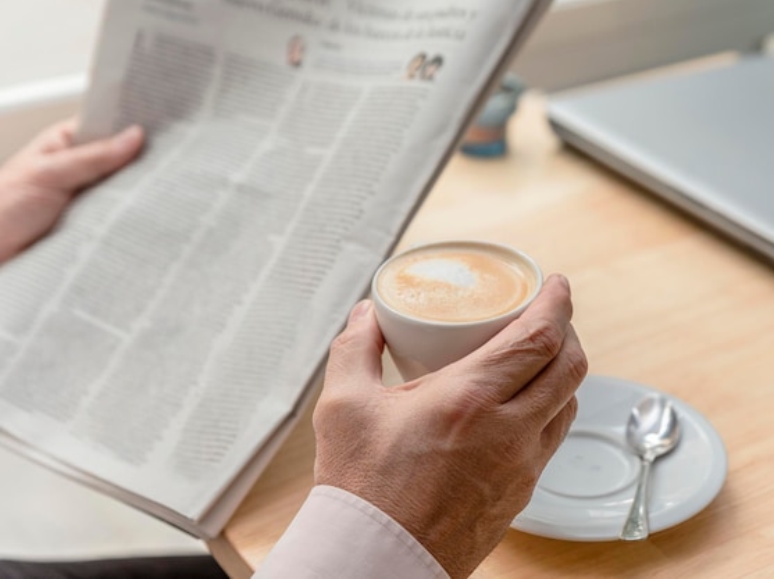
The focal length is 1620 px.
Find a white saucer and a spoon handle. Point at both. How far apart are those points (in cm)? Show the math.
White saucer: at (614, 470), depth ~ 96.8 cm
Spoon handle: at (638, 508), depth ~ 91.9 cm
Offset across the image ~ 1.8 cm
Depth offset = 96.8 - 91.9 = 4.9 cm
Straight-line distance = sqrt(offset across the image**2 + depth offset**2) = sqrt(1.8**2 + 4.9**2) = 5.2 cm
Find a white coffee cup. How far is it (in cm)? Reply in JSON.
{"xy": [449, 300], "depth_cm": 89.5}
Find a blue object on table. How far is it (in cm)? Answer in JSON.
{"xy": [493, 121], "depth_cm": 138.7}
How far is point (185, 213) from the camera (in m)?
1.142
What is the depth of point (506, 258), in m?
0.930
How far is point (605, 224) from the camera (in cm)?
127.2
